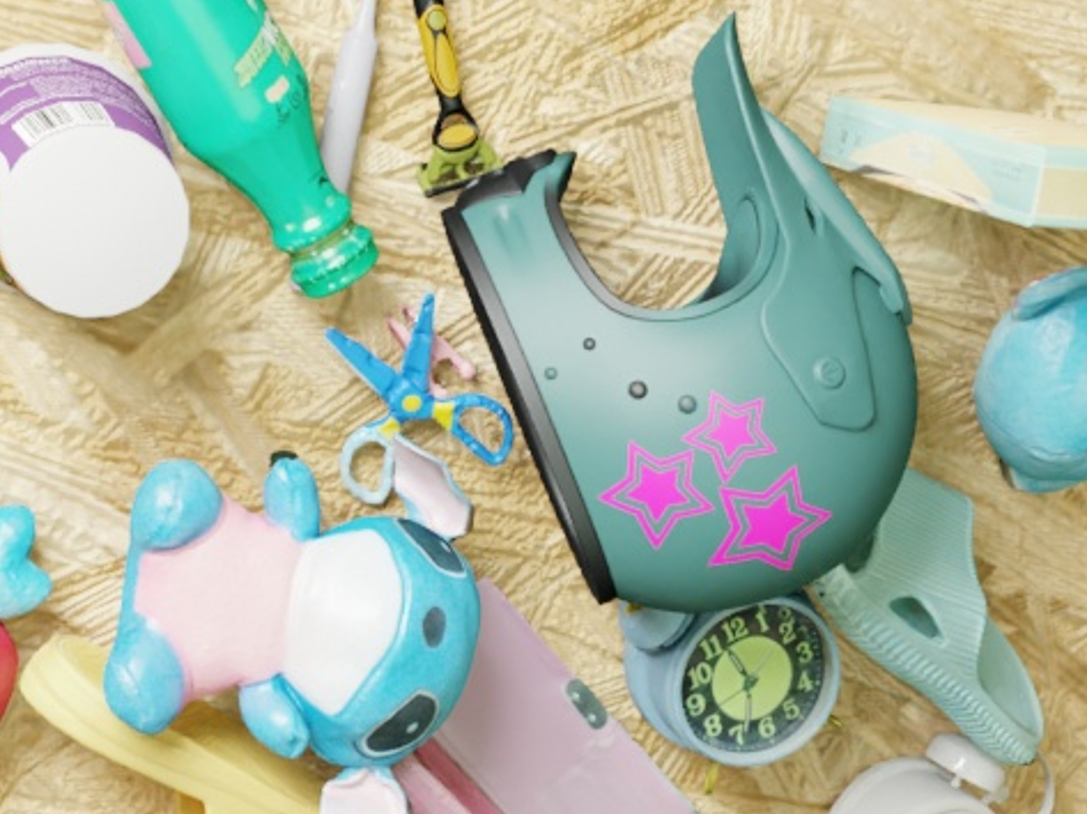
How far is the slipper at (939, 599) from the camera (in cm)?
118.2
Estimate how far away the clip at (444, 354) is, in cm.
108.5
